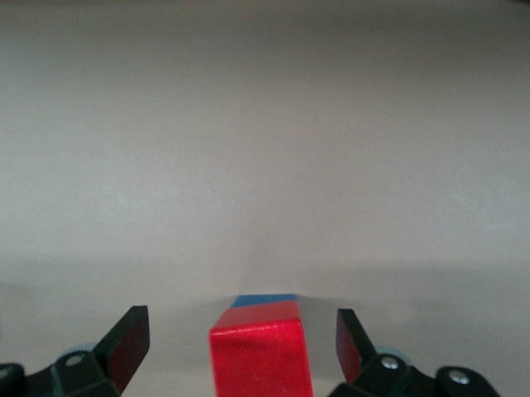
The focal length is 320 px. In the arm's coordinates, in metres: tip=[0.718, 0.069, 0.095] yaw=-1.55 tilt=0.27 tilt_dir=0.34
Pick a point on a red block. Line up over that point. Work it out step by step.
Red block: at (258, 351)
Where the gripper would land: (263, 289)
Error right in the picture ≈ 0.006 m
Error up in the picture ≈ -0.020 m
Picture right, in the arm's axes = (cos(yaw), sin(yaw)) = (cos(-1.55), sin(-1.55)) = (0.021, -1.000)
Picture up, in the arm's axes = (-sin(yaw), cos(yaw)) = (1.000, 0.021)
Move = error right · picture right + error up · picture up = 0.006 · (0.021, -1.000) + (-0.020) · (1.000, 0.021) = (-0.020, -0.006) m
Goal = tip + move = (0.718, 0.069) + (-0.020, -0.006) = (0.698, 0.063) m
Distance to move = √((-0.020)² + (-0.006)²) = 0.021 m
Lined up before moving (within 0.02 m)? 0.021 ≥ 0.02, so no
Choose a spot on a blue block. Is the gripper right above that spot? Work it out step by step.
Blue block: at (243, 299)
Where the gripper would land: (263, 289)
Error right in the picture ≈ -0.015 m
Error up in the picture ≈ -0.007 m
Picture right, in the arm's axes = (cos(yaw), sin(yaw)) = (cos(-1.55), sin(-1.55)) = (0.021, -1.000)
Picture up, in the arm's axes = (-sin(yaw), cos(yaw)) = (1.000, 0.021)
Move = error right · picture right + error up · picture up = -0.015 · (0.021, -1.000) + (-0.007) · (1.000, 0.021) = (-0.007, 0.015) m
Goal = tip + move = (0.718, 0.069) + (-0.007, 0.015) = (0.711, 0.084) m
Distance to move = √((-0.007)² + 0.015²) = 0.017 m
Lined up (within 0.02 m)? 0.017 < 0.02, so yes
